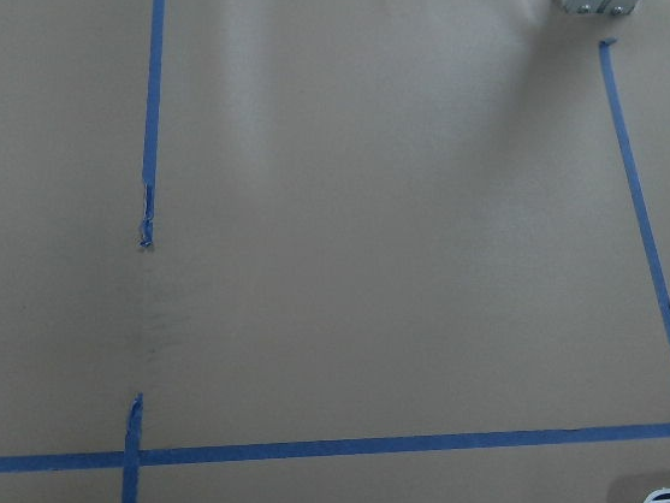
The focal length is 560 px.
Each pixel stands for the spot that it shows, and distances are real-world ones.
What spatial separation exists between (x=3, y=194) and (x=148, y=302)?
0.14 m

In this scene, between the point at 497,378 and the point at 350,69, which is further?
the point at 350,69

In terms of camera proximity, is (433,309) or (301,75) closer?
(433,309)

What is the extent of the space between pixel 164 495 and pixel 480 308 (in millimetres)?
255

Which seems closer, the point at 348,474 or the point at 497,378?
the point at 348,474

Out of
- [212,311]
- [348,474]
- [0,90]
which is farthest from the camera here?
[0,90]

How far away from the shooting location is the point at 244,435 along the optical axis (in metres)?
0.37

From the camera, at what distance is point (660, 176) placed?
0.47m

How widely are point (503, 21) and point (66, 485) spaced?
0.51 m

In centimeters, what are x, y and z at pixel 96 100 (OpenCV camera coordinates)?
(-19.0, -12.0, 45.0)

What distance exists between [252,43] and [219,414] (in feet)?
1.00

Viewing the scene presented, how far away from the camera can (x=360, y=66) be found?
48.5 cm

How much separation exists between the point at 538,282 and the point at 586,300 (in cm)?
3.9

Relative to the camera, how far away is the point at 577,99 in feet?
1.62

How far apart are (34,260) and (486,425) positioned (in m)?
0.34

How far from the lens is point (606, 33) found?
1.714 ft

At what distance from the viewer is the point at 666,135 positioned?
19.30 inches

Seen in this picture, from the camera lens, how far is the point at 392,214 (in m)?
0.44

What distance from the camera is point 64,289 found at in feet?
1.30

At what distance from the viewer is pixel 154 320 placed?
394 millimetres

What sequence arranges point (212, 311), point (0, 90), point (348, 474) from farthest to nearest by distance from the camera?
point (0, 90) → point (212, 311) → point (348, 474)

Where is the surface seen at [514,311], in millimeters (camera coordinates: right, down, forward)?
(135, 45, 421)

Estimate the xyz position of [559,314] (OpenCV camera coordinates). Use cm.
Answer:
(17.1, 4.8, 42.4)
